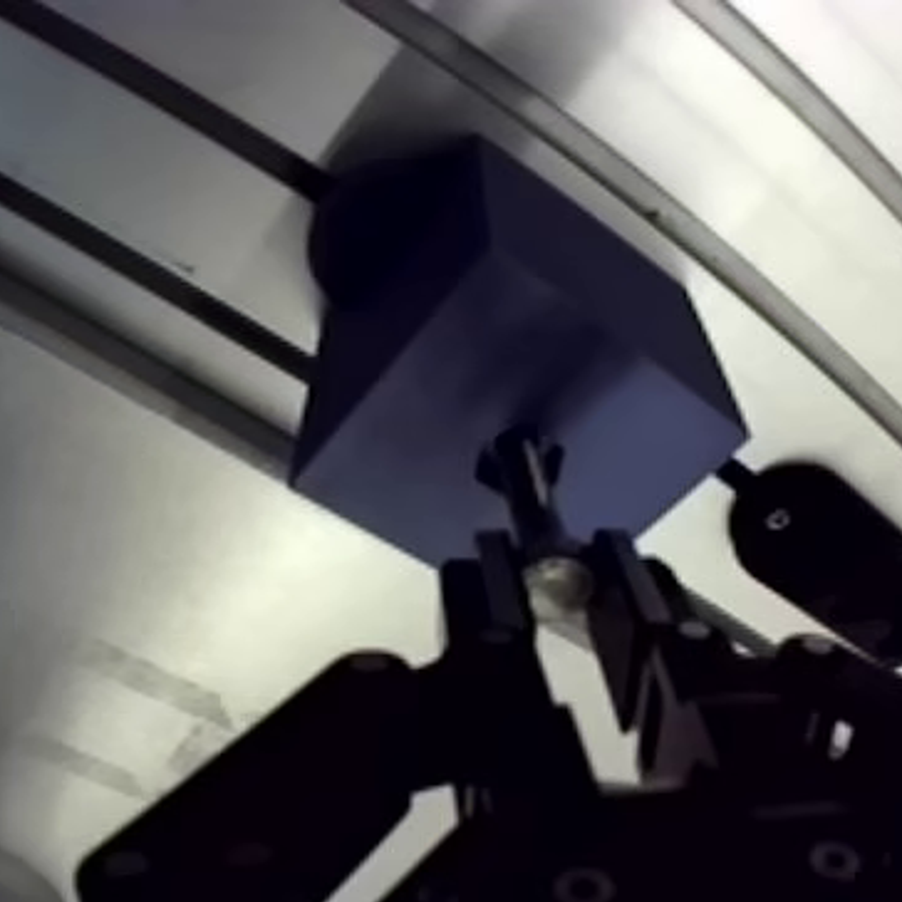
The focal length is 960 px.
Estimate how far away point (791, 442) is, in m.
0.283
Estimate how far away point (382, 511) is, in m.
0.217
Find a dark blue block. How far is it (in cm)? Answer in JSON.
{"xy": [509, 325], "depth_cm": 18.6}
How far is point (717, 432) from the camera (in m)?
0.199
